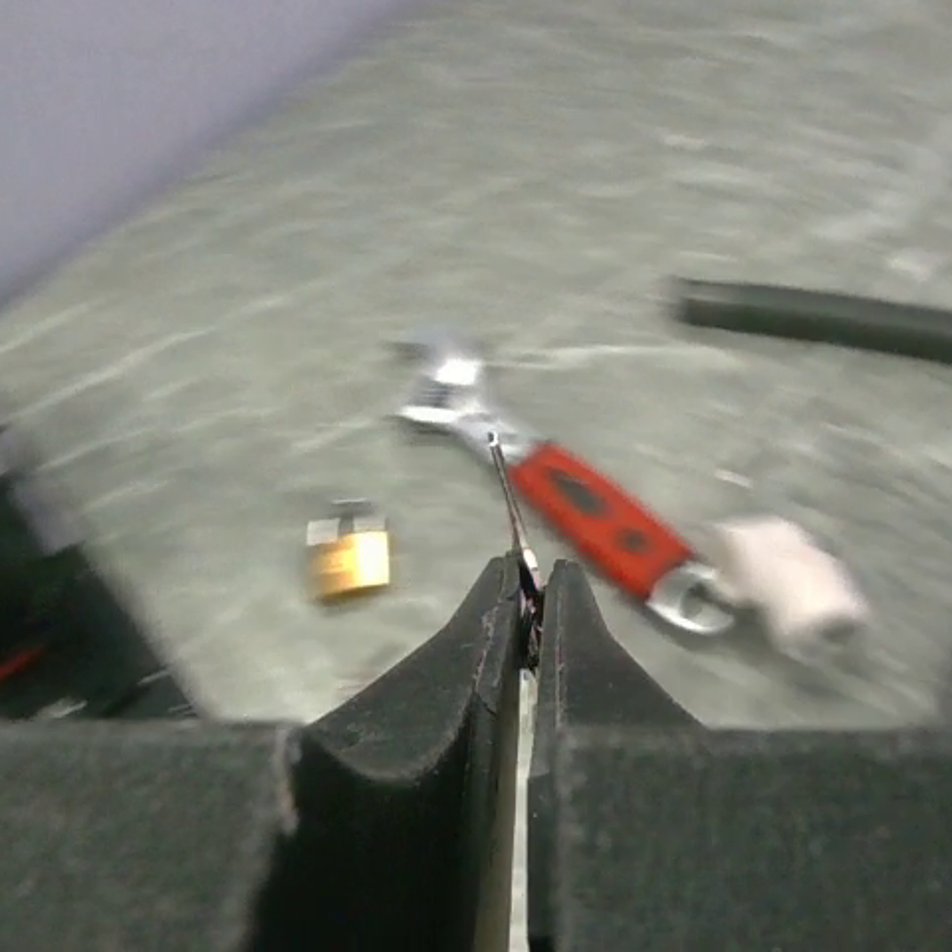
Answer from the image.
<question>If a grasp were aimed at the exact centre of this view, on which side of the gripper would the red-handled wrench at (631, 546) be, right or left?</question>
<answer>right</answer>
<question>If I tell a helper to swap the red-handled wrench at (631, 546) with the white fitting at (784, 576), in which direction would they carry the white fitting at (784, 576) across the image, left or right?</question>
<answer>left</answer>
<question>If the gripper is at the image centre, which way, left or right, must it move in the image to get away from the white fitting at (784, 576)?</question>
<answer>left</answer>
